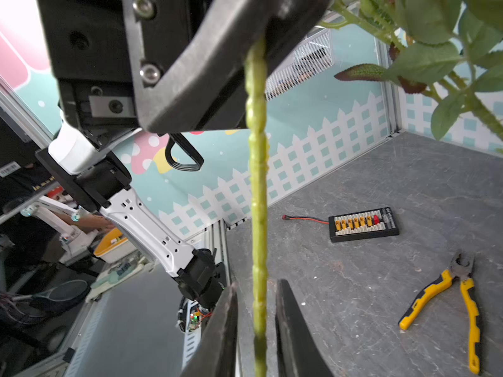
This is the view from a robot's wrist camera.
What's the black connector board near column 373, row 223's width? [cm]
6.7 centimetres
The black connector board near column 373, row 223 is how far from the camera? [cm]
49.1 centimetres
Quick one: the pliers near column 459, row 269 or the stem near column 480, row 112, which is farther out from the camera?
the pliers
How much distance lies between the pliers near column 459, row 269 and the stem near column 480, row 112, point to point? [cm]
32.0 centimetres
